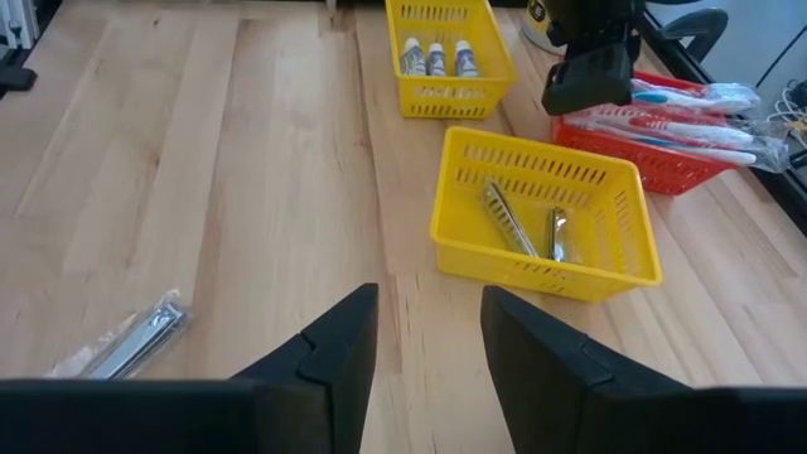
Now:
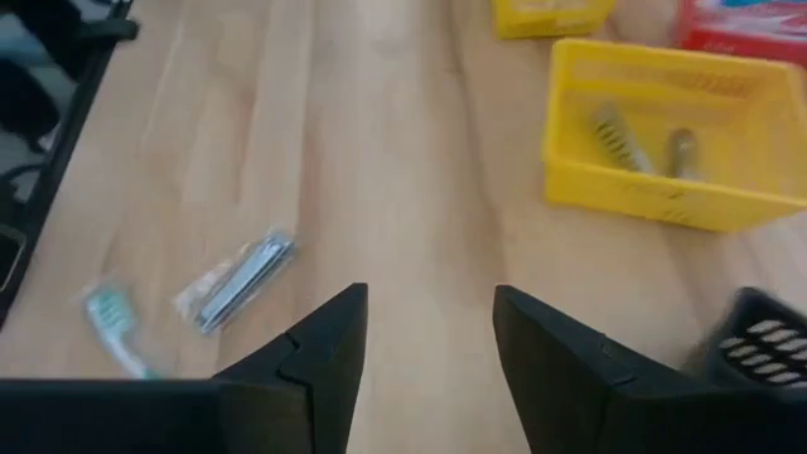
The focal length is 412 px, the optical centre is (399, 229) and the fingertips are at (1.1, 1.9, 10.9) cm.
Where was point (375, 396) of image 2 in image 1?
out of view
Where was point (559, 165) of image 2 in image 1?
[444, 244]
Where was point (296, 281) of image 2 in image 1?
[187, 355]
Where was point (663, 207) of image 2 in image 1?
[539, 280]
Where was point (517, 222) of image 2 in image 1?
[412, 291]
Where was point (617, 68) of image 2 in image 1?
[497, 154]
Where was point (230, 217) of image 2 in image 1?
[116, 289]
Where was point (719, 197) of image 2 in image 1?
[582, 275]
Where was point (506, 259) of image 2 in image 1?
[400, 327]
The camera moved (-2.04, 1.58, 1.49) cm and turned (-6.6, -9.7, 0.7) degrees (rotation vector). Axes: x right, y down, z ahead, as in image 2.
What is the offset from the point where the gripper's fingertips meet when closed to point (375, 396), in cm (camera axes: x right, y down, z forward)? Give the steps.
In image 1: out of view, so can't triangulate
Estimated depth ≈ 23.6 cm
Right of the camera = (x − centre x) × depth / focal length = (375 − 399) × 23.6 / 412 = -1.4 cm
Down from the camera = (y − centre y) × depth / focal length = (396 − 229) × 23.6 / 412 = 9.6 cm
Offset = (right, down, depth) − fingertips = (-1.4, 9.6, 23.6) − (1.1, 1.9, 10.9) = (-2.5, 7.7, 12.7) cm
If I closed now, would that point be between the fingertips? no
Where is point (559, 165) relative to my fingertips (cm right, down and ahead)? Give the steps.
In image 1: (444, 244)
Lens distortion: small
Without the rotation = (444, 244) rotated by (6.6, 9.7, -0.7) degrees = (517, 195)
Parallax in x = 517 − 559 = -42 px
Pixels from centre = 517 − 399 = 118 px
Depth = (focal length × move right − pixels from centre × move ahead) / parallax = (412 × (-2.04) − 118 × 1.49) / (-42) = (-840.48 − 175.82) / (-42) = -1016.3 / (-42) = 24.2 cm
Right of the camera = (x − centre x) × depth / focal length = (559 − 399) × 24.2 / 412 = 9.4 cm
Down from the camera = (y − centre y) × depth / focal length = (165 − 229) × 24.2 / 412 = -3.8 cm
Offset = (right, down, depth) − fingertips = (9.4, -3.8, 24.2) − (1.1, 1.9, 10.9) = (8.3, -5.7, 13.3) cm
If I closed now, would that point be between the fingertips? no
